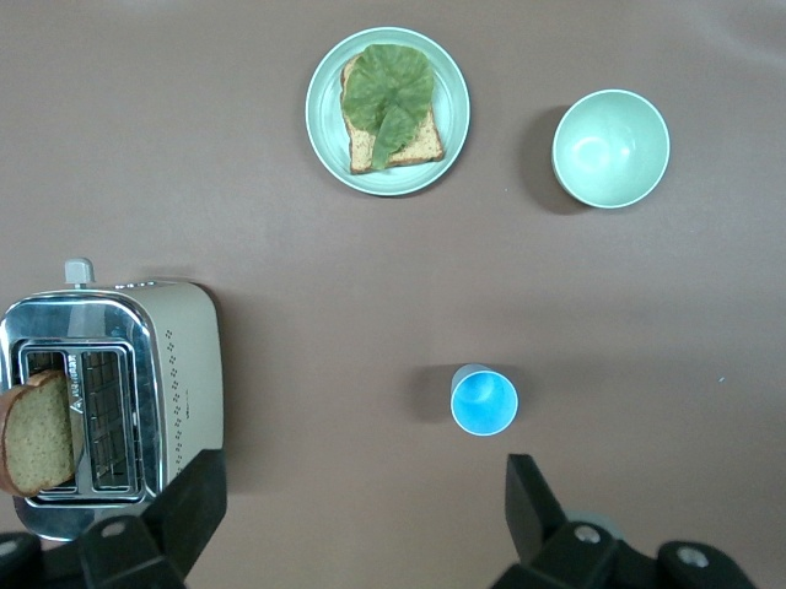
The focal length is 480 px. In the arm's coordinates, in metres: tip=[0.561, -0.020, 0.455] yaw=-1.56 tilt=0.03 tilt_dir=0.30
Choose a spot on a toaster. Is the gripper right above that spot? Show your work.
Toaster: at (135, 346)
Going straight down, the gripper lands at: (392, 327)
Offset right in the image ≈ -0.240 m
Offset up in the image ≈ 0.007 m, ignoring height (the point only appears below the landing spot because of the viewpoint)
Image right, in the arm's axes = (cos(yaw), sin(yaw)) = (cos(-1.56), sin(-1.56)) = (0.011, -1.000)
Image up, in the arm's axes = (-sin(yaw), cos(yaw)) = (1.000, 0.011)
Move = offset right · image right + offset up · image up = -0.240 · (0.011, -1.000) + 0.007 · (1.000, 0.011) = (0.004, 0.240) m
Goal = tip + move = (0.561, -0.020) + (0.004, 0.240) = (0.565, 0.220) m
Distance to move = √(0.004² + 0.240²) = 0.240 m
Lined up (within 0.02 m)? 0.240 ≥ 0.02, so no
